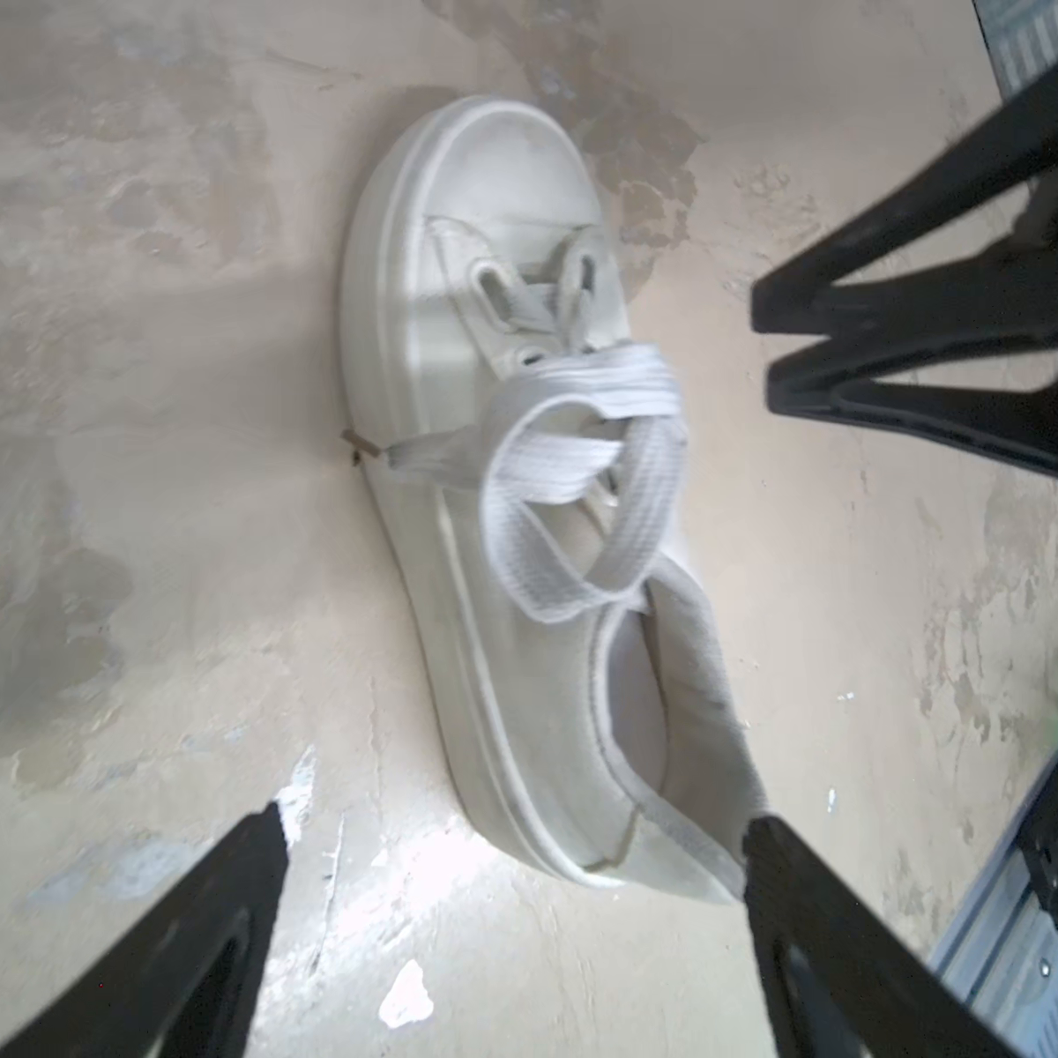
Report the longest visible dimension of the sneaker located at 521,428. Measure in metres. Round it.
0.22
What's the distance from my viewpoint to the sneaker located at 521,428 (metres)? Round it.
0.13
